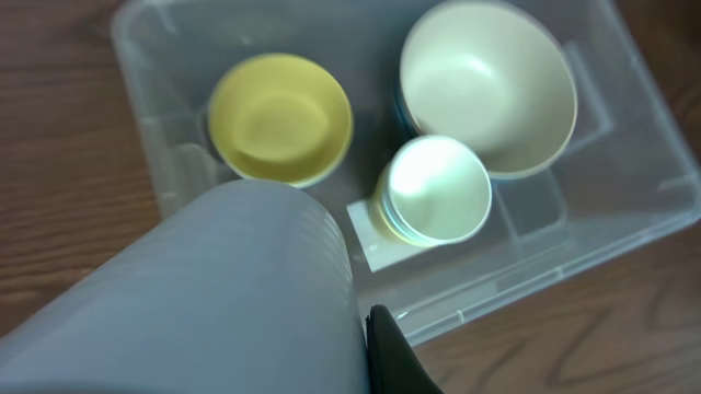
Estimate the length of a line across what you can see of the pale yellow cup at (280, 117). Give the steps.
Real span ≈ 12.2 cm
Opposite edges: (209, 106), (352, 130)
Span in the image = √((352 − 209)² + (130 − 106)²) = 145 px
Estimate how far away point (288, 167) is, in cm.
33.0
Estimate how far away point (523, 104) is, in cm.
36.1
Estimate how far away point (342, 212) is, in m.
0.366
